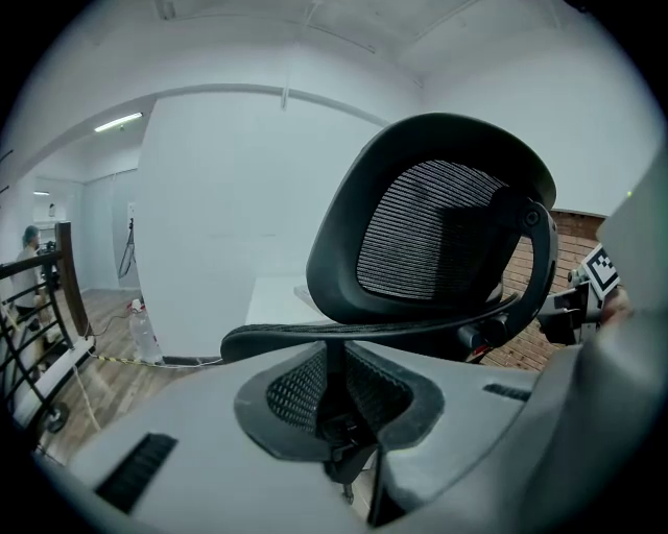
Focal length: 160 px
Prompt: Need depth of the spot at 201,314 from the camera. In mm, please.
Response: 938mm.

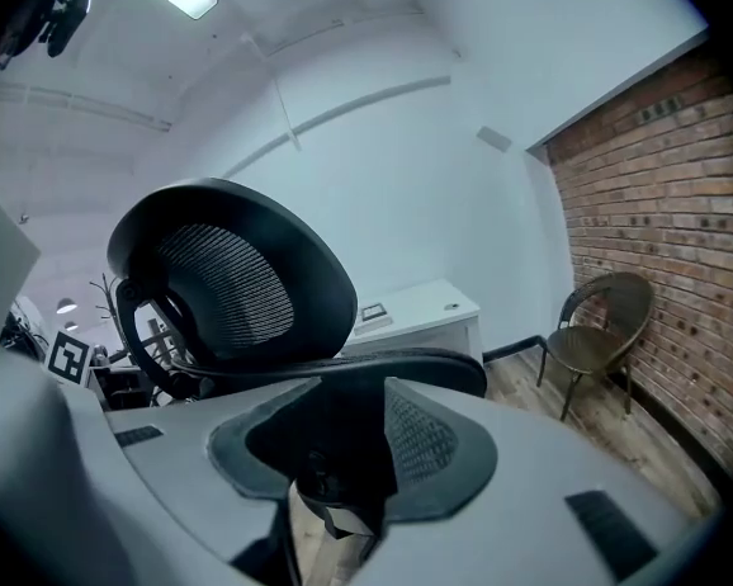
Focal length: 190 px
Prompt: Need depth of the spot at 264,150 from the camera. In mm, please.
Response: 1181mm.

